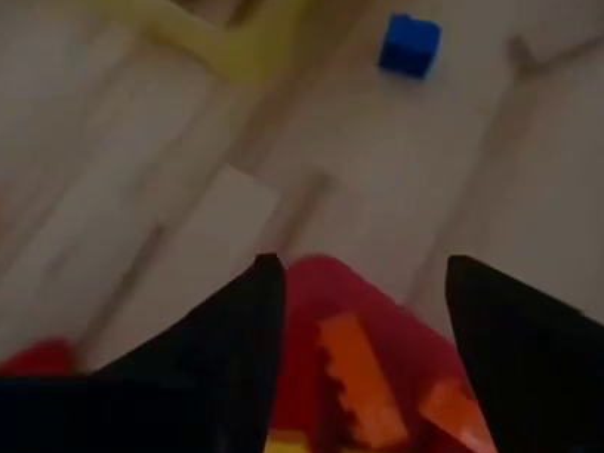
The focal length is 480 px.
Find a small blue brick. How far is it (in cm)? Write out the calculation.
Position in the image: (410, 42)
Edges: (403, 73), (417, 20)
Apparent size = √((417 − 403)² + (73 − 20)²) = 55 px
True size ≈ 3.3 cm
Distance = focal length × true size / apparent size = 480 × 3.3 / 55 = 28.8 cm
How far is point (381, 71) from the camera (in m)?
0.315
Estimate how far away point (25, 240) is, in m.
0.274
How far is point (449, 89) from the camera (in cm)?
31.4
